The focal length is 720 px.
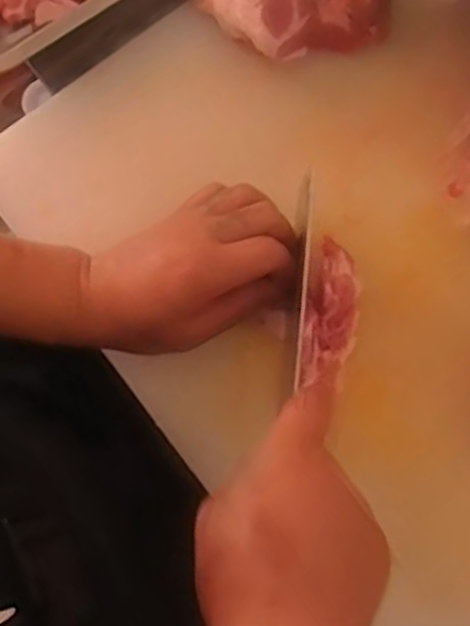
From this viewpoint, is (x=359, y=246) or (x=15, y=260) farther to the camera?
(x=359, y=246)

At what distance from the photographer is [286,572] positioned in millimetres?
326

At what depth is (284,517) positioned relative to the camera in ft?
1.104

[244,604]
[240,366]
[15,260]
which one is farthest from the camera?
[240,366]

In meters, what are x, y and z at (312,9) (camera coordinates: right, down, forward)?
(0.056, -0.217, 0.489)

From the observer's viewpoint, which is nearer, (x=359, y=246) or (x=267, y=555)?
(x=267, y=555)

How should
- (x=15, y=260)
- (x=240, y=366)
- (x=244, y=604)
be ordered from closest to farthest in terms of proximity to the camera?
(x=244, y=604) → (x=15, y=260) → (x=240, y=366)

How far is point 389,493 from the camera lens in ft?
1.611

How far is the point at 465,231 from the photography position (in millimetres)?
486

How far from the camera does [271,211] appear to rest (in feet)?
1.440

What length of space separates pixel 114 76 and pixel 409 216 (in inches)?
9.22

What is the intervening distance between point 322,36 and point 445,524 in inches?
13.44

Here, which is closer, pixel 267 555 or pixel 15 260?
pixel 267 555

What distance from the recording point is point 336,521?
13.37 inches

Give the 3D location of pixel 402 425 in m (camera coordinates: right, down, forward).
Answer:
(0.108, 0.071, 0.489)

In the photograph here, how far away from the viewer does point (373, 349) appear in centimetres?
49.0

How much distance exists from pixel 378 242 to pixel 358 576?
230 millimetres

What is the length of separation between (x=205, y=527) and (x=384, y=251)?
0.227 m

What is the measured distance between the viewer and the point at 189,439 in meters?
0.480

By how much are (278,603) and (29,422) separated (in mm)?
190

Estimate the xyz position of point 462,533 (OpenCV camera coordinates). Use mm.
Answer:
(142, 135, 485)

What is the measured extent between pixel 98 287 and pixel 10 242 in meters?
0.057

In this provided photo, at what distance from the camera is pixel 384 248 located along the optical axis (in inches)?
19.38
